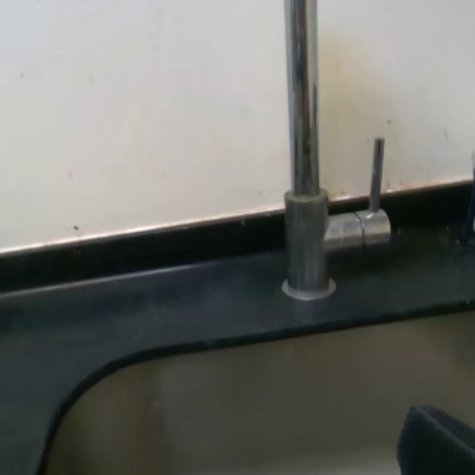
Estimate how far the faucet sits to the left or right of the gripper tips. Measure in m. -> About 0.117 m to the right, I think.
how far till the fingertips are even with the faucet
Measure in m. -> About 0.298 m.
